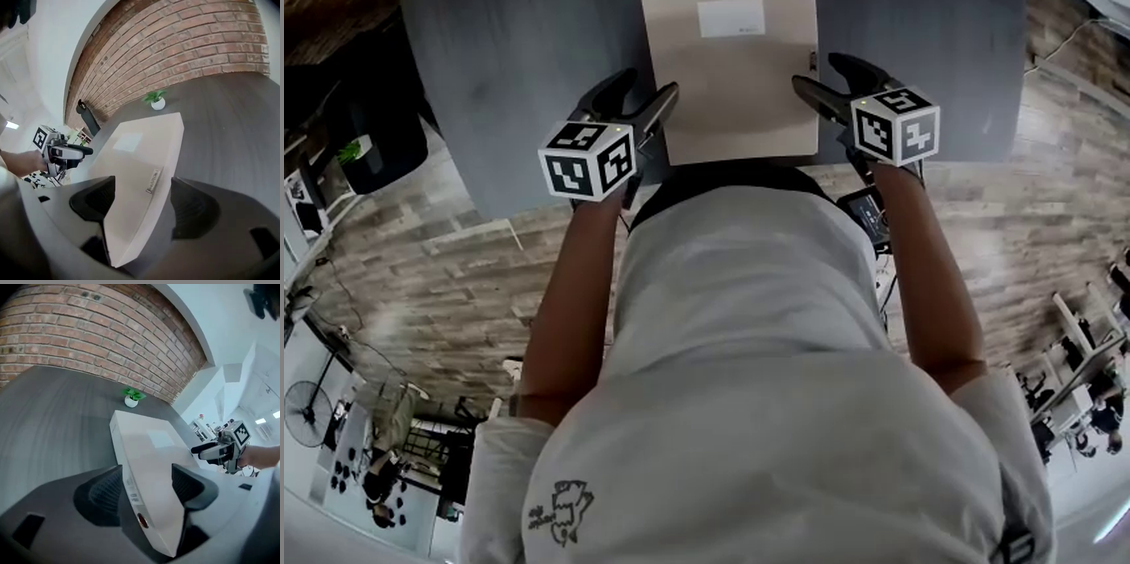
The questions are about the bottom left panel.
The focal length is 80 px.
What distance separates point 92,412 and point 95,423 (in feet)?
0.165

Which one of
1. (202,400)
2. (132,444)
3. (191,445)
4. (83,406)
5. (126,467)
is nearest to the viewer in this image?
(126,467)

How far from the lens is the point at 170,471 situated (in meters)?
0.159

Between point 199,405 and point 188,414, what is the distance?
18.5 cm

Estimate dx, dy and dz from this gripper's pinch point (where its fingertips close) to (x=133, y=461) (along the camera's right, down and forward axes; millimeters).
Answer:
(-29, 12, 30)

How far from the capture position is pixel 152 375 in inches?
24.71

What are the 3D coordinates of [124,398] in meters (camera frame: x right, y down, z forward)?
(-0.086, -0.141, 0.437)

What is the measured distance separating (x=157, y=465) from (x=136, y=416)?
5.76 inches

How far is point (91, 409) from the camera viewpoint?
0.257 meters

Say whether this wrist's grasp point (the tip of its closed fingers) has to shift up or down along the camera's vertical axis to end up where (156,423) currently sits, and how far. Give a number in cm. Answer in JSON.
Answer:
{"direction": "up", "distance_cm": 5.7}

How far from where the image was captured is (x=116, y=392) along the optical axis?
17.23 inches

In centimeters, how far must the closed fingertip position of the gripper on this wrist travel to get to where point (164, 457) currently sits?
8.6

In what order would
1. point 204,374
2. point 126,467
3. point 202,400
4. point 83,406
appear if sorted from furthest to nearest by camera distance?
point 202,400 > point 204,374 > point 83,406 > point 126,467

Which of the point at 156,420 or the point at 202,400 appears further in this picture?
the point at 202,400

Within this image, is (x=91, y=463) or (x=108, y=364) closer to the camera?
(x=91, y=463)

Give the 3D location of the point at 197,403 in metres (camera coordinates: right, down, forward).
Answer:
(0.684, -0.248, 0.837)

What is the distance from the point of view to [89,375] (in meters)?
0.423

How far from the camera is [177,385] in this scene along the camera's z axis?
2.584 ft

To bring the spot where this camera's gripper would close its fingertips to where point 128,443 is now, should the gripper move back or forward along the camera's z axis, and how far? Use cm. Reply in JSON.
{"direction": "forward", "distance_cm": 5.4}

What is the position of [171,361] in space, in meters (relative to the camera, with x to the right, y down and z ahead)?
(0.257, -0.530, 0.573)

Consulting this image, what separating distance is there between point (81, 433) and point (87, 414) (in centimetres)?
7.5

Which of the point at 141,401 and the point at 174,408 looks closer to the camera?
the point at 141,401

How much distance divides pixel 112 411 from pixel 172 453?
25.1 cm

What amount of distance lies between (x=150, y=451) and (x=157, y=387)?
2.308ft

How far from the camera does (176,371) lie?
656mm

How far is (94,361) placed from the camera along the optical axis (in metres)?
0.411

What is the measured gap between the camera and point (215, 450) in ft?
0.557
